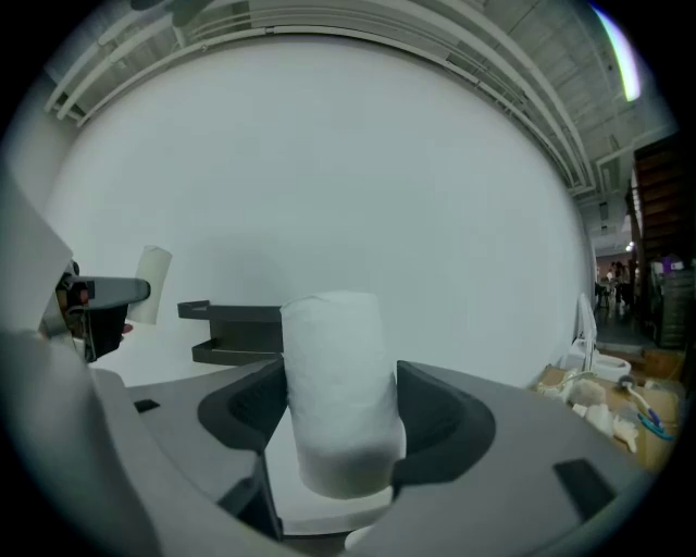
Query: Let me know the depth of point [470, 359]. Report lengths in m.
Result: Point [470, 359] sits about 0.372 m away.
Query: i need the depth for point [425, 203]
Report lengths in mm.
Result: Point [425, 203] sits about 372 mm away.
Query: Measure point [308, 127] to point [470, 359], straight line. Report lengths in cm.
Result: Around 76.5 cm, point to point.
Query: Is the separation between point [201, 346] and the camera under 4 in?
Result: No
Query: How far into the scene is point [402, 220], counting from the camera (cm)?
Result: Roughly 35.4 cm.
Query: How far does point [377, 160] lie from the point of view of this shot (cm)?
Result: Estimated at 35.6 cm.
